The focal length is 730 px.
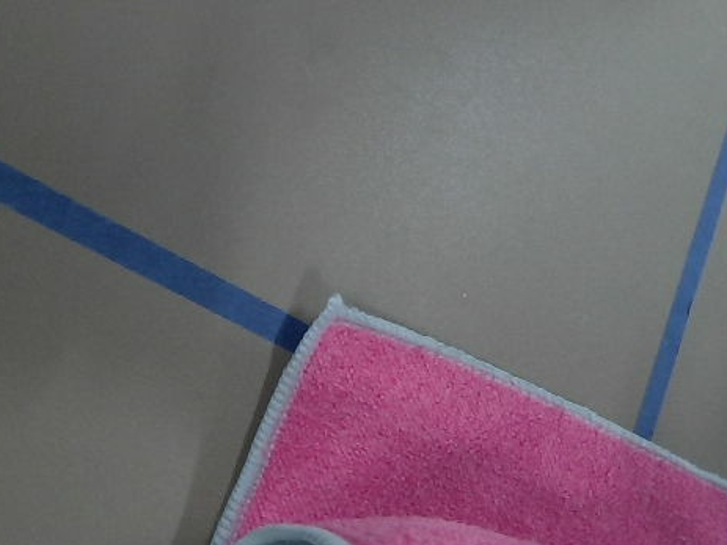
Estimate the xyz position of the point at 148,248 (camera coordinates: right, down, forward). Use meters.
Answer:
(-0.062, -0.007, 0.209)

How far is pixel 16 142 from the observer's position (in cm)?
19.5

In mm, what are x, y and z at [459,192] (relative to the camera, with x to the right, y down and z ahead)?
(33, -28, 255)

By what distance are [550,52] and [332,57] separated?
90mm

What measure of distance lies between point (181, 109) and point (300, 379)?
0.089 metres

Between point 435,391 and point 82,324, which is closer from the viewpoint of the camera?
point 82,324

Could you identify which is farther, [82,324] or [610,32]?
[610,32]

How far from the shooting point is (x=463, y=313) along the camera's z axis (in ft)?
0.832

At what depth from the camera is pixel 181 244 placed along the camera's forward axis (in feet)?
0.698

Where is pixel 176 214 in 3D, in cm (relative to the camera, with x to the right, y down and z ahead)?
(-5.5, -1.7, 21.3)

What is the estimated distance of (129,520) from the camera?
20.3cm

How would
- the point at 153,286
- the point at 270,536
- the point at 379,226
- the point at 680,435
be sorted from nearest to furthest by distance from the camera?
1. the point at 270,536
2. the point at 153,286
3. the point at 379,226
4. the point at 680,435

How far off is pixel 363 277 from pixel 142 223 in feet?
0.237

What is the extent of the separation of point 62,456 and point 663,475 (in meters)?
0.218

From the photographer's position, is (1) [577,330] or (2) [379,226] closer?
(2) [379,226]

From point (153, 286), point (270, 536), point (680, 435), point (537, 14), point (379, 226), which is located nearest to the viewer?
point (270, 536)

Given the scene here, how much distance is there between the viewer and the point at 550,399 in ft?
0.871

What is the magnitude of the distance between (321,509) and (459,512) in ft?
0.167

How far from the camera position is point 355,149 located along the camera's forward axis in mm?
239

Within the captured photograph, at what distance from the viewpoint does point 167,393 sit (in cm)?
20.9

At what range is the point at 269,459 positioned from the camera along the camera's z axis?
0.717ft

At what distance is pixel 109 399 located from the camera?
202mm

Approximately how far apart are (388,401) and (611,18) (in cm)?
17.5
